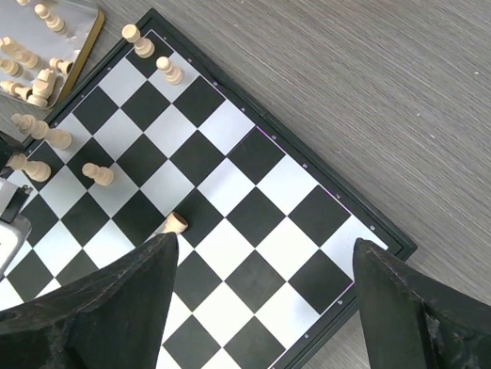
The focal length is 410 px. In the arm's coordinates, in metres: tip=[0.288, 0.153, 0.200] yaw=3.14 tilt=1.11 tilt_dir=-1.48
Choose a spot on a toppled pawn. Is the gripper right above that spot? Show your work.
Toppled pawn: at (172, 72)
Spot straight below the gripper: (305, 269)
Gap right in the picture: about -0.109 m
Gap up in the picture: about 0.167 m
Picture right, in the arm's axes = (cos(yaw), sin(yaw)) = (cos(3.14), sin(3.14)) = (-1.000, 0.002)
Picture up, in the arm's axes = (-sin(yaw), cos(yaw)) = (-0.002, -1.000)
Move = gap right * picture right + gap up * picture up = -0.109 * (-1.000, 0.002) + 0.167 * (-0.002, -1.000) = (0.109, -0.167) m
Target = tip + move = (0.288, 0.153) + (0.109, -0.167) = (0.397, -0.014) m
Distance to move = sqrt(0.109^2 + (-0.167)^2) = 0.199 m
Lined up (within 0.02 m)? 0.199 >= 0.02, so no
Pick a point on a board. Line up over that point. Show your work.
Board: at (208, 161)
Spot straight below the gripper: (305, 269)
Gap right in the picture: about -0.079 m
Gap up in the picture: about 0.089 m
Picture right, in the arm's axes = (cos(yaw), sin(yaw)) = (cos(3.14), sin(3.14)) = (-1.000, 0.002)
Picture up, in the arm's axes = (-sin(yaw), cos(yaw)) = (-0.002, -1.000)
Move = gap right * picture right + gap up * picture up = -0.079 * (-1.000, 0.002) + 0.089 * (-0.002, -1.000) = (0.079, -0.089) m
Target = tip + move = (0.288, 0.153) + (0.079, -0.089) = (0.367, 0.064) m
Distance to move = sqrt(0.079^2 + (-0.089)^2) = 0.119 m
Lined up before moving (within 0.02 m)? 0.119 >= 0.02, so no
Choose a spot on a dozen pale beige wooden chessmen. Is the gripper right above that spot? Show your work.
Dozen pale beige wooden chessmen: at (142, 43)
Spot straight below the gripper: (305, 269)
Gap right in the picture: about -0.139 m
Gap up in the picture: about 0.197 m
Picture right, in the arm's axes = (cos(yaw), sin(yaw)) = (cos(3.14), sin(3.14)) = (-1.000, 0.002)
Picture up, in the arm's axes = (-sin(yaw), cos(yaw)) = (-0.002, -1.000)
Move = gap right * picture right + gap up * picture up = -0.139 * (-1.000, 0.002) + 0.197 * (-0.002, -1.000) = (0.139, -0.197) m
Target = tip + move = (0.288, 0.153) + (0.139, -0.197) = (0.427, -0.044) m
Distance to move = sqrt(0.139^2 + (-0.197)^2) = 0.241 m
Lined up (within 0.02 m)? 0.241 >= 0.02, so no
